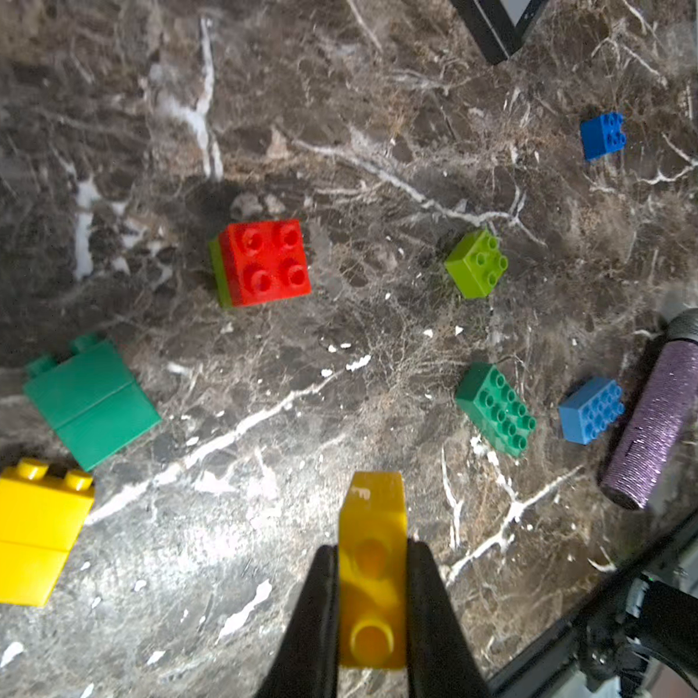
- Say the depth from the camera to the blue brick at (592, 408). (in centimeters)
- 34 centimeters
